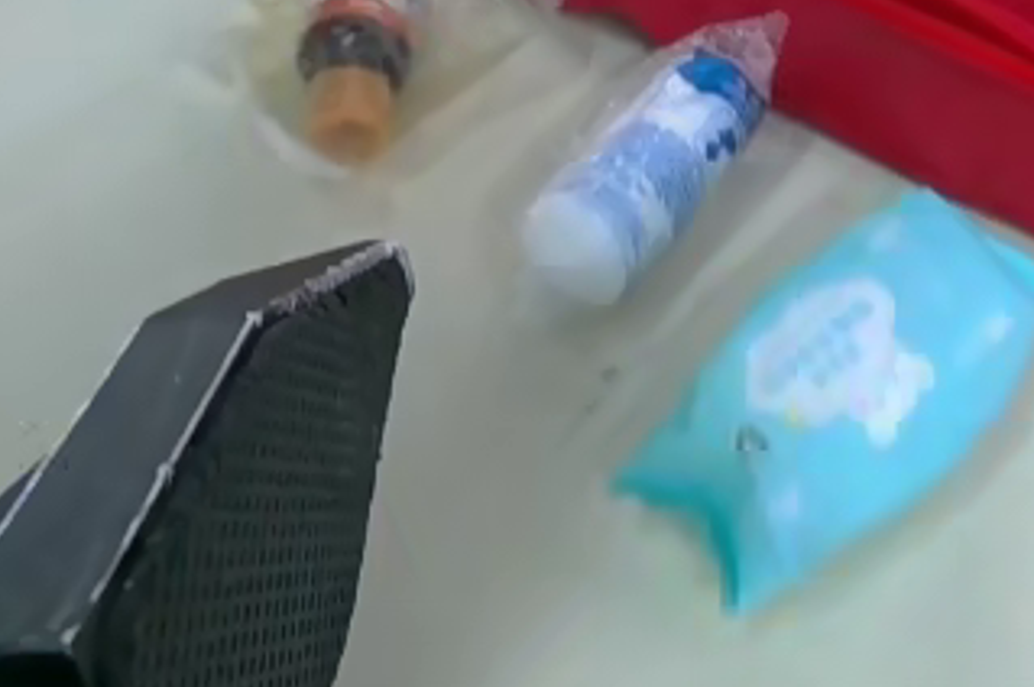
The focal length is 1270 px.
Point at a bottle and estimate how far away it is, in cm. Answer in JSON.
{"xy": [358, 34], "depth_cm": 29.7}
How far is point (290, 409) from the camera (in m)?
0.077
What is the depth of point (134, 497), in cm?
6.2
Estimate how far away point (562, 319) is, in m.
0.268
